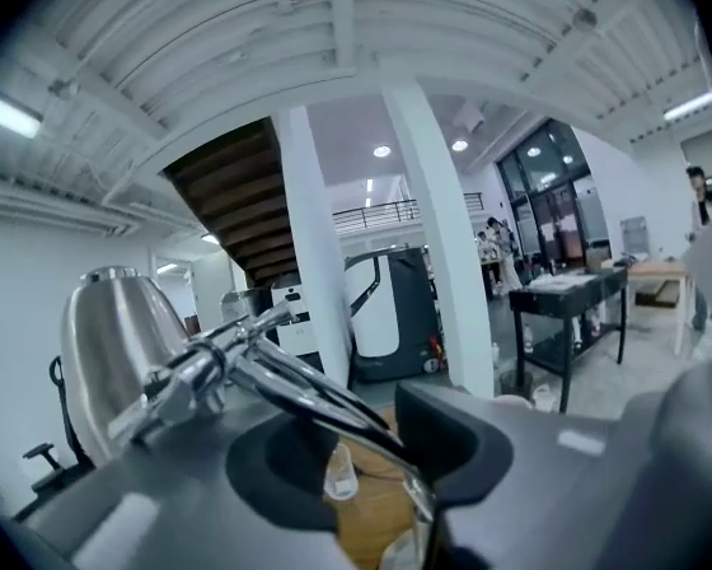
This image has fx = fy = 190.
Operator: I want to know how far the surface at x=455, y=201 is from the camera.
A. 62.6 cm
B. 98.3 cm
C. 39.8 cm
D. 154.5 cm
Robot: B
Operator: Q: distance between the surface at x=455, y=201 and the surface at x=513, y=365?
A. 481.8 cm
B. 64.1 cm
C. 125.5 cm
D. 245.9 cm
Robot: C
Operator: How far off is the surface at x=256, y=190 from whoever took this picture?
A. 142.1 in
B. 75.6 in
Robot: B
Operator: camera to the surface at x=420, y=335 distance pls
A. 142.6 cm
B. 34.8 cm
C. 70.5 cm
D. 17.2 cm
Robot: A
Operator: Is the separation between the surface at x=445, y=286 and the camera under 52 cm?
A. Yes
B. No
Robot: B
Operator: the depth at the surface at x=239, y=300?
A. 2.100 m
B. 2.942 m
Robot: A
